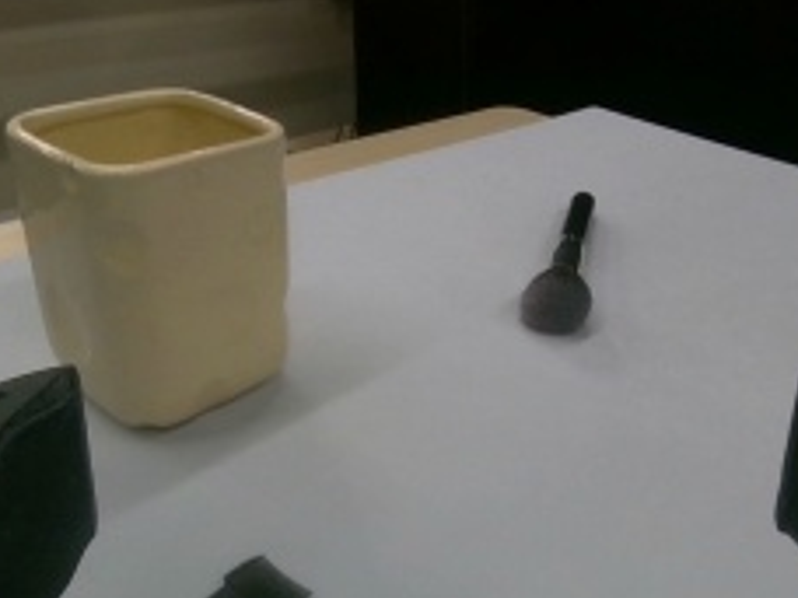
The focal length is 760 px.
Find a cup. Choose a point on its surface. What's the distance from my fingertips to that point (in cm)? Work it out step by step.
Where the fingertips would meet: pixel (426, 396), depth ≈ 11.4 cm
Cup: pixel (152, 190), depth ≈ 24.1 cm
Forward = object depth − fingertip depth = 24.1 − 11.4 = 12.7 cm
Right of the fingertips ≈ -7.6 cm
Down from the fingertips ≈ -5.7 cm
Straight-line distance = √(forward² + right² + down²) = √(12.7² + (-7.6)² + (-5.7)²) = 15.9 cm
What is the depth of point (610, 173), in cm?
56.6
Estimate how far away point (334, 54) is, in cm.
189.2
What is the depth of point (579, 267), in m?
0.43
